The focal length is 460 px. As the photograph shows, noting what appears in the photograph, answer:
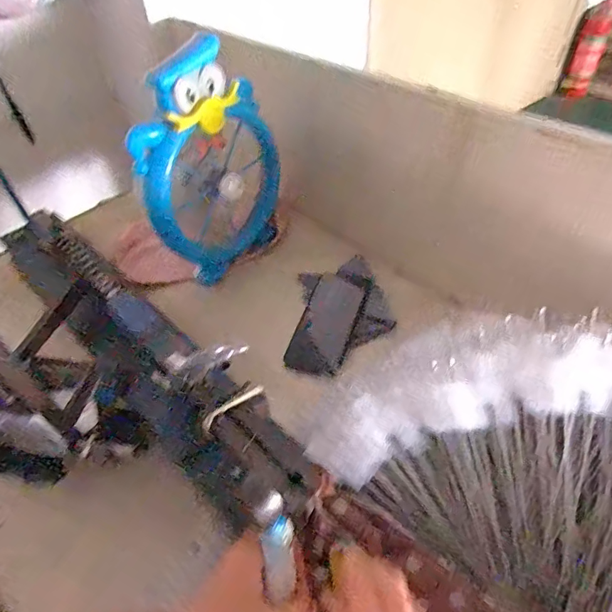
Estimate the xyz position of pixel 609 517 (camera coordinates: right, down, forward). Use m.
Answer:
(0.249, 0.173, 0.378)

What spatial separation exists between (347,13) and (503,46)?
1.391 meters

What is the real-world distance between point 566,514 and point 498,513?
54 mm

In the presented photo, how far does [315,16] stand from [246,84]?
0.856 m

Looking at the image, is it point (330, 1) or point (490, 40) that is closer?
point (330, 1)

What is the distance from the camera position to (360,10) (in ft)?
4.663

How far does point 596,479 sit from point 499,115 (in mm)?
370

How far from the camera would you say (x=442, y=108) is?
0.537 meters

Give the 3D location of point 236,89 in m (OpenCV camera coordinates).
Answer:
(-0.092, -0.285, 0.609)

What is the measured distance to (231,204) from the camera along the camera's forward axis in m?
0.709

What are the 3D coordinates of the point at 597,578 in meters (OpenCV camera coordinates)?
(0.241, 0.225, 0.380)

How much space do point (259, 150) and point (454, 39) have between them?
2.079 metres

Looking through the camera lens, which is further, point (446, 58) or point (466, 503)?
point (446, 58)

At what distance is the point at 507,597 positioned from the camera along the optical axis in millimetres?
397

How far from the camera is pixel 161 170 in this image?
57.9 cm

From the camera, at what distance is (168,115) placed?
21.57 inches

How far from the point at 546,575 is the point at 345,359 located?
298mm

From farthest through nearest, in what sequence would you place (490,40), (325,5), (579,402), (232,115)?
(490,40) > (325,5) > (232,115) > (579,402)

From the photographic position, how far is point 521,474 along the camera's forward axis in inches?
15.49

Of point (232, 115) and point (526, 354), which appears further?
point (232, 115)

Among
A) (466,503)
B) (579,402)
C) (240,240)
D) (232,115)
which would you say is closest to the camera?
(579,402)

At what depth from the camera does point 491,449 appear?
0.393m

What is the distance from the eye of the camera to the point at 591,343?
0.357 m
